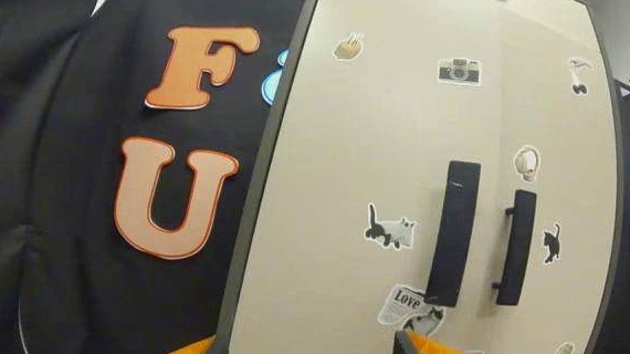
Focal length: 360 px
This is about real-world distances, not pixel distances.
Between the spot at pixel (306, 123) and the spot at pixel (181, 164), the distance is 56.5 cm.
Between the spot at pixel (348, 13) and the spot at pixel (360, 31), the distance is 4.2 cm.
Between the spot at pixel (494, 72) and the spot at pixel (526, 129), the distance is 10.0 cm.
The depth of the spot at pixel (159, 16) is 102.0 cm.
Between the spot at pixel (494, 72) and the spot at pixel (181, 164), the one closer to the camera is the spot at pixel (494, 72).
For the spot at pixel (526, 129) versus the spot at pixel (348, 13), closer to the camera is the spot at pixel (526, 129).
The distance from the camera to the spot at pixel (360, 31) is 44.6 cm.
